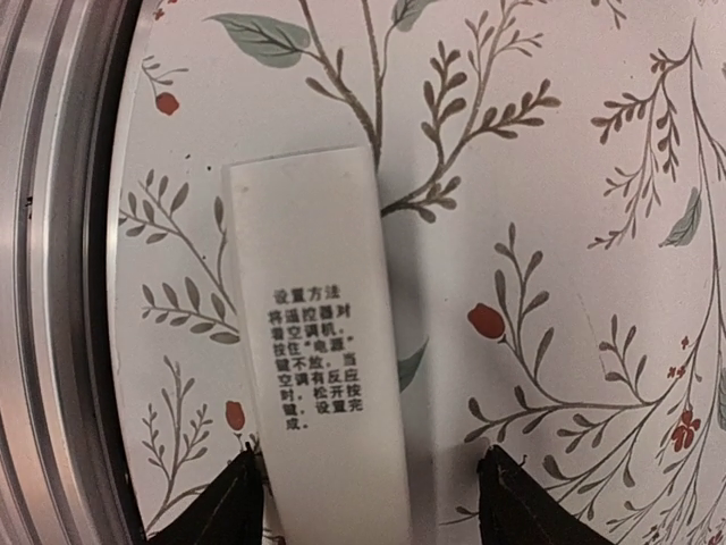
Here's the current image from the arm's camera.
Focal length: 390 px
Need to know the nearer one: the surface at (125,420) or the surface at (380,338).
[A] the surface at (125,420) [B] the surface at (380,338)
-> B
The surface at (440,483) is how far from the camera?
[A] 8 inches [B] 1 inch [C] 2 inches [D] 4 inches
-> D
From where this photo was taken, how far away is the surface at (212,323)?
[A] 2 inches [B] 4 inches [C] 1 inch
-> B
